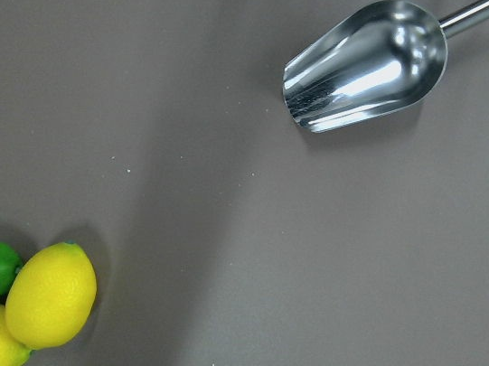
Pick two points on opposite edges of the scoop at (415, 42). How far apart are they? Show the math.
Physical size ≈ 8.2 cm
Endpoints: (387, 0), (440, 79)
Size in the image = √((440 − 387)² + (79 − 0)²) = 95 px
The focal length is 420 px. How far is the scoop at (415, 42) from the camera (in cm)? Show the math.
Depth = focal length × physical size / size in the image = 420 × 8.2 / 95 = 36.3 cm
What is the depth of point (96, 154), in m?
0.40
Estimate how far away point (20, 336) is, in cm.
33.3
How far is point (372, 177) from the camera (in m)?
0.39
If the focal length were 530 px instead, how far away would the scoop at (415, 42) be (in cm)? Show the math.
Depth = focal length × physical size / size in the image = 530 × 8.2 / 95 = 45.7 cm
